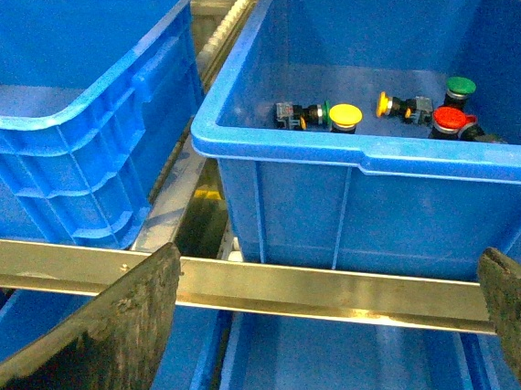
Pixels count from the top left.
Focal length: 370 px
find the forward offset of the box near [385, 198] from the fingertips along the gripper's pointing direction
Measure in metres. Looks like 0.142 m.
Verify: TCP axis passes within 0.05 m of the yellow button near [345, 115]. (yes/no) No.
Determine how far the end effector tips are from the red button near [450, 118]. Measure in metres. Around 0.437 m, I'd say.
teleop check: sideways distance from claw to the box near [385, 198], in metres? 0.058 m right to line up with the box near [385, 198].
